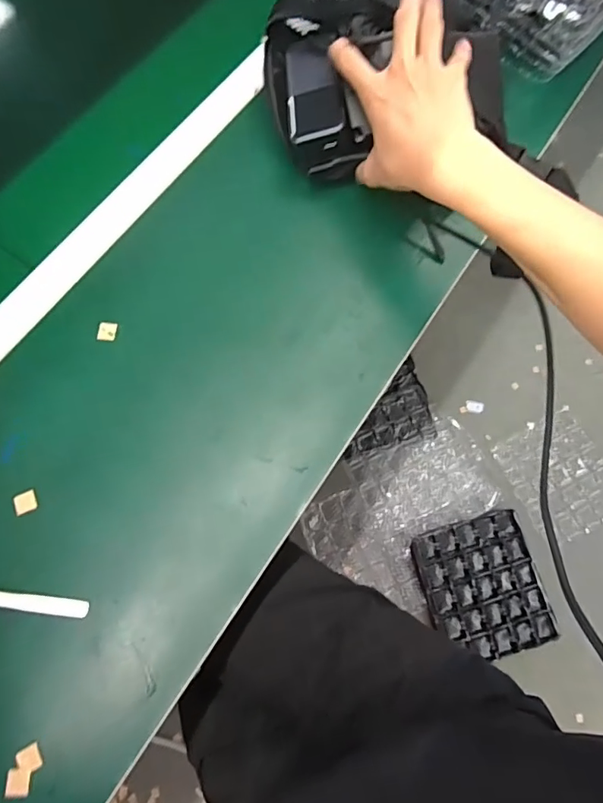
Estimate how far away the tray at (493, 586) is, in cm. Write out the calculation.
Endpoints: (457, 521), (503, 657)
True size: about 31.3 cm
Size in pixels = sqrt((503 - 457)^2 + (657 - 521)^2) = 144 px
Focal length: about 480 px
Distance from the camera = focal length * true size / size in pixels = 480 * 31.3 / 144 = 104.3 cm
